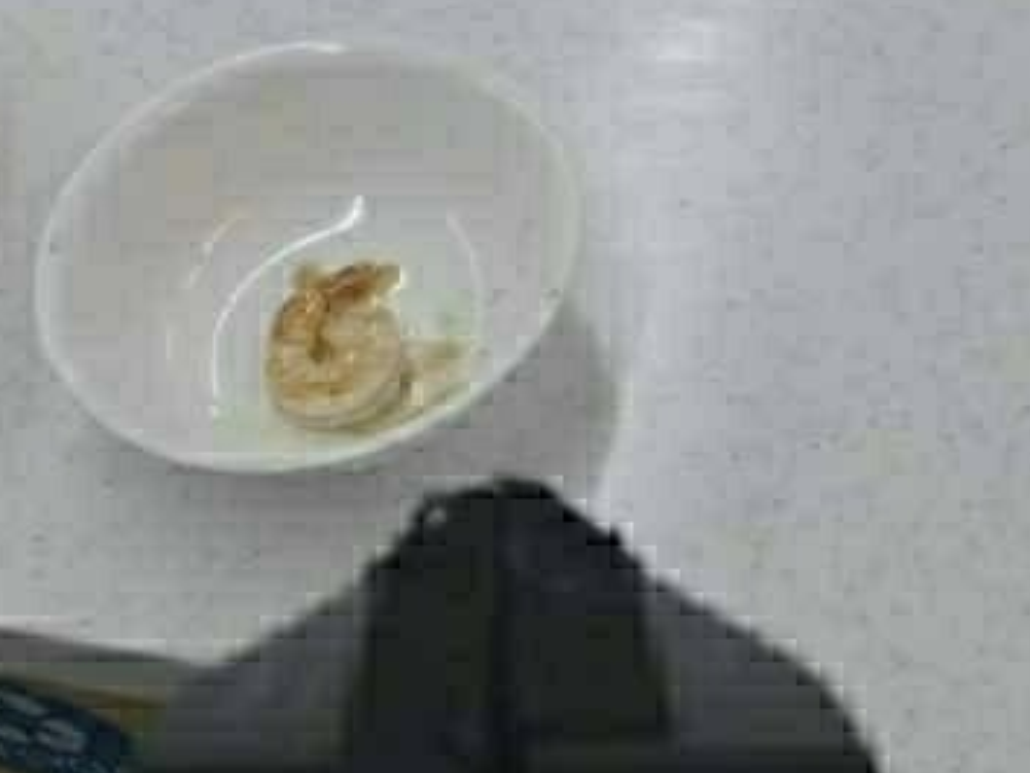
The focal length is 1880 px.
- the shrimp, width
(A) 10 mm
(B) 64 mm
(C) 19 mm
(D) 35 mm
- D
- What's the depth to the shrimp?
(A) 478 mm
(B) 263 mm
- A
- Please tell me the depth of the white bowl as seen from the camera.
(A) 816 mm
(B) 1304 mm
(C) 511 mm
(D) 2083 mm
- C
